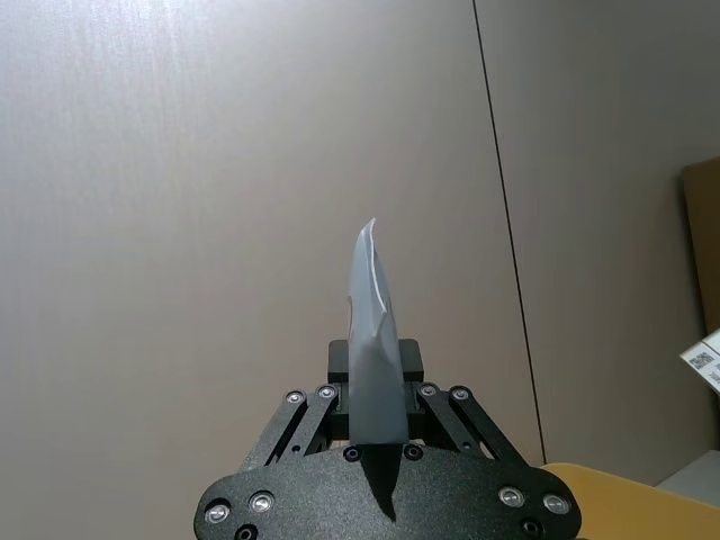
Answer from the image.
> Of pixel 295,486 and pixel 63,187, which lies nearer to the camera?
Pixel 295,486.
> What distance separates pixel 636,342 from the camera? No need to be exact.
71 cm.
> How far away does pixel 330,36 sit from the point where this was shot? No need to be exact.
47 cm.
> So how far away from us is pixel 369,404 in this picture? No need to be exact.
14 cm.
